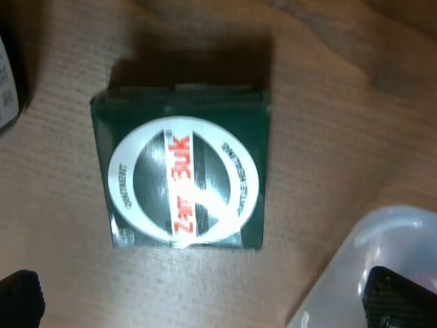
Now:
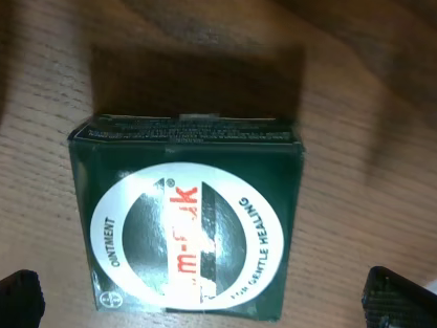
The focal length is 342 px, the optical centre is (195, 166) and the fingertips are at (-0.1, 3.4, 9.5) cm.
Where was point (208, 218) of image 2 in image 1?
[198, 161]
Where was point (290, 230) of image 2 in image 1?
[264, 170]
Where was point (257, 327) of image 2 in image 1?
[242, 257]
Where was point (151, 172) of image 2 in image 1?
[153, 124]
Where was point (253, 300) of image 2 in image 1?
[238, 232]
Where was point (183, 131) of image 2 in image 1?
[178, 95]
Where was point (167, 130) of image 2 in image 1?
[165, 95]
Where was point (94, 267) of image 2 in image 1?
[112, 209]
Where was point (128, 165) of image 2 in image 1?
[136, 120]
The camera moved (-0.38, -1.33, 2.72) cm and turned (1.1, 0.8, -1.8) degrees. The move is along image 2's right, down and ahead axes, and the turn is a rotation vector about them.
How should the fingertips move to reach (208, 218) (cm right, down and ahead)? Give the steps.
Match in image 1: (198, 161)
Lens distortion: small
With the camera's turn undone = (198, 161) rotated by (-1.1, -0.8, 1.8) degrees = (193, 168)
Parallax in y = 168 - 218 = -50 px
Pixels from centre = 168 - 166 = 2 px
Depth = (focal length · move down - pixels from centre · move ahead) / parallax = (342 · (-1.33) - 2 · 2.72) / (-50) = (-454.86 - 5.44) / (-50) = -460.3 / (-50) = 9.2 cm
Right of the camera = (x - centre x) · depth / focal length = (208 - 195) · 9.2 / 342 = 0.3 cm
Down from the camera = (y - centre y) · depth / focal length = (218 - 166) · 9.2 / 342 = 1.4 cm
From the fingertips = (right, down, depth) - fingertips = (0.3, 1.4, 9.2) - (-0.1, 3.4, 9.5) = (0.4, -2.0, -0.3) cm
Between the fingers? no
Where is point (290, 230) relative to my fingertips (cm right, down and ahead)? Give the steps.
Match in image 1: (264, 170)
Lens distortion: small
With the camera's turn undone = (264, 170) rotated by (-1.1, -0.8, 1.8) degrees = (259, 179)
Parallax in y = 179 - 230 = -51 px
Pixels from centre = 179 - 166 = 13 px
Depth = (focal length · move down - pixels from centre · move ahead) / parallax = (342 · (-1.33) - 13 · 2.72) / (-51) = (-454.86 - 35.36) / (-51) = -490.22 / (-51) = 9.6 cm
Right of the camera = (x - centre x) · depth / focal length = (290 - 195) · 9.6 / 342 = 2.7 cm
Down from the camera = (y - centre y) · depth / focal length = (230 - 166) · 9.6 / 342 = 1.8 cm
From the fingertips = (right, down, depth) - fingertips = (2.7, 1.8, 9.6) - (-0.1, 3.4, 9.5) = (2.8, -1.6, 0.1) cm
Between the fingers? maybe
